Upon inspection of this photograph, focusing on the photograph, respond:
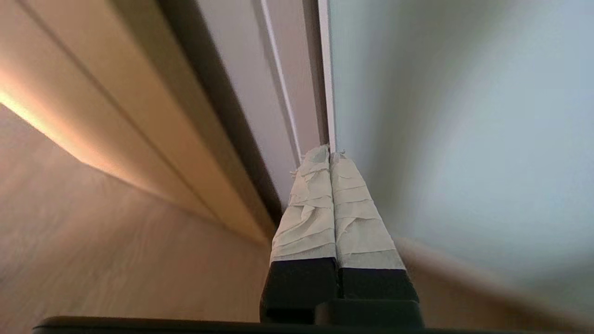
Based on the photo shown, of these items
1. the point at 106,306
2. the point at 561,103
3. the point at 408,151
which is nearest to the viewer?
the point at 561,103

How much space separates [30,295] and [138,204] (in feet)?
1.192

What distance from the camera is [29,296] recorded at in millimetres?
839

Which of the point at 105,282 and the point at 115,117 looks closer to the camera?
the point at 115,117

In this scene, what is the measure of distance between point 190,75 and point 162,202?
0.708 metres

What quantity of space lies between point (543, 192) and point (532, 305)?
1.411ft

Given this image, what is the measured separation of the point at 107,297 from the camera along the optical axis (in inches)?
32.45

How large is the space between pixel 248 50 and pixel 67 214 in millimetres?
962

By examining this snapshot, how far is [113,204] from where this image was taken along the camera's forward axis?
99.0 centimetres

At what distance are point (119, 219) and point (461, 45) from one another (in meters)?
1.029

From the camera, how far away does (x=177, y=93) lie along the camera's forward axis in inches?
14.40

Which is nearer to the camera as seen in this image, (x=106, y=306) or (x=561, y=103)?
(x=561, y=103)

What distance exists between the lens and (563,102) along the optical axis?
0.296 meters

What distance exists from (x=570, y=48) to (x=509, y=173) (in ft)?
0.623

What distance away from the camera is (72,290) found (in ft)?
2.772

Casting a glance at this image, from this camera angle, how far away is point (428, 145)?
1.426 ft

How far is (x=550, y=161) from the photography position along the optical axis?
1.175 ft

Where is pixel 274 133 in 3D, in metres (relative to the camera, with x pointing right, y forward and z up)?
(-0.044, 0.545, 0.066)

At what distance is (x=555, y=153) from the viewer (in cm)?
34.7

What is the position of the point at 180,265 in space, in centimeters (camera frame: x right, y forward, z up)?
(-33.7, 84.9, -27.1)

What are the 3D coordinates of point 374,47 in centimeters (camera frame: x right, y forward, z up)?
(8.6, 34.5, 14.2)

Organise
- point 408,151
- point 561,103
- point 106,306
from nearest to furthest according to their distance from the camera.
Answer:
point 561,103 → point 408,151 → point 106,306

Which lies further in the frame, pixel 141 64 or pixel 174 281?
pixel 174 281
